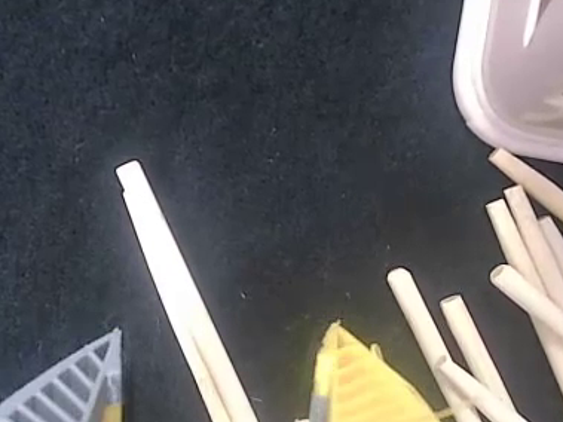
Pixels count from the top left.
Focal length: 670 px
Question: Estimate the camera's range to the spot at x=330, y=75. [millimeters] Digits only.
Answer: 175

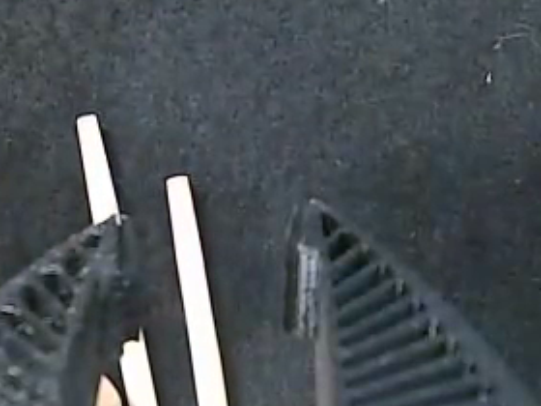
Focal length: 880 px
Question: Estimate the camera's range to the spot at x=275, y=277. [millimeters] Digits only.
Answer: 184

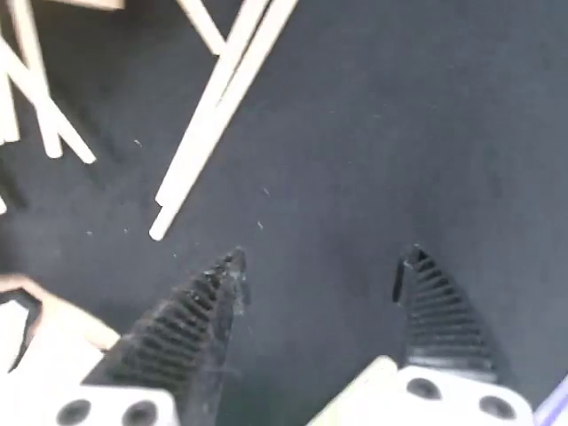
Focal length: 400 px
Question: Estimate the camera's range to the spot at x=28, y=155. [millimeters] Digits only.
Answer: 185

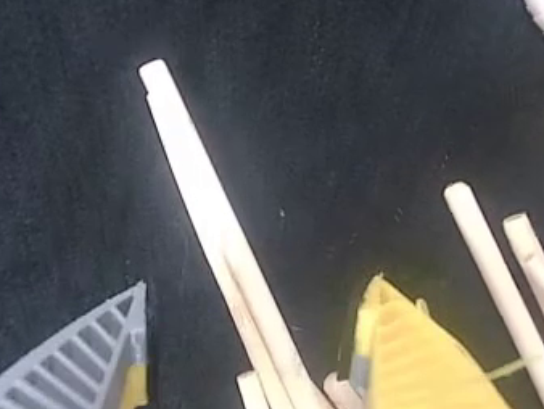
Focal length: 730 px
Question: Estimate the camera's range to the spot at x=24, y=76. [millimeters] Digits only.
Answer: 158

